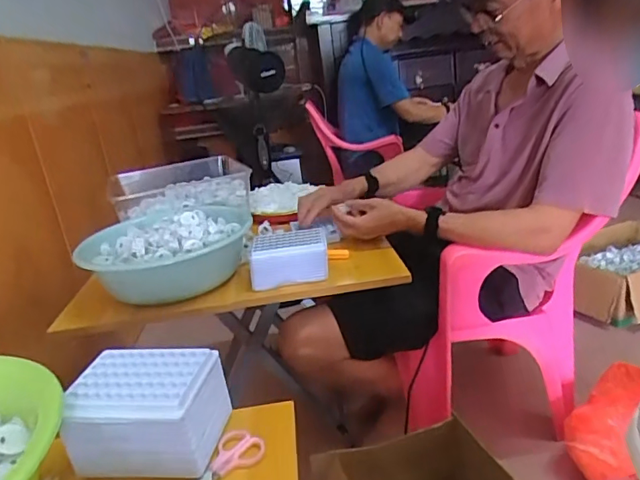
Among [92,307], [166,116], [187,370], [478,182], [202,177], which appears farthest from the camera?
[166,116]

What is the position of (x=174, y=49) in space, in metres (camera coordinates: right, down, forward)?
(-0.511, -0.668, 1.748)

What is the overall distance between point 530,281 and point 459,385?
0.448 metres

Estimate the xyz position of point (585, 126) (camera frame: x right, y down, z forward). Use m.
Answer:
(0.439, -0.188, 0.823)

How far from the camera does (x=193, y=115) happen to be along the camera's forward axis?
2161 millimetres

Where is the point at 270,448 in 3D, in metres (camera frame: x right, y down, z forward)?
(-0.048, 0.204, 0.490)

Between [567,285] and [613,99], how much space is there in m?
0.391

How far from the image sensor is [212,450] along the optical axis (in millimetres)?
487

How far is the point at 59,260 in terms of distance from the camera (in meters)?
1.260

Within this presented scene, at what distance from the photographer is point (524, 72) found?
94.2 centimetres

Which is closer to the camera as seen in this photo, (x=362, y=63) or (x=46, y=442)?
(x=46, y=442)

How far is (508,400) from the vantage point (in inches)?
51.54

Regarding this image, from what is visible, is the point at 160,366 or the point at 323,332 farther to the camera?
the point at 323,332

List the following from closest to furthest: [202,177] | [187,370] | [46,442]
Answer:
[46,442], [187,370], [202,177]

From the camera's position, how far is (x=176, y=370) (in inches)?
18.93

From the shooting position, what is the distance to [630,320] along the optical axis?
1.426 m

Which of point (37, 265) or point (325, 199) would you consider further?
point (37, 265)

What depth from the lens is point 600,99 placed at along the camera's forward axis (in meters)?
0.824

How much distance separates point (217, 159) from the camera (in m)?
1.234

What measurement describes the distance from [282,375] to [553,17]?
0.877m

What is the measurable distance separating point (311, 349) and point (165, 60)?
1.281 metres

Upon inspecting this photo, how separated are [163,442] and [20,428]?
14.6 centimetres

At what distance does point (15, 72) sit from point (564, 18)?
113.2cm
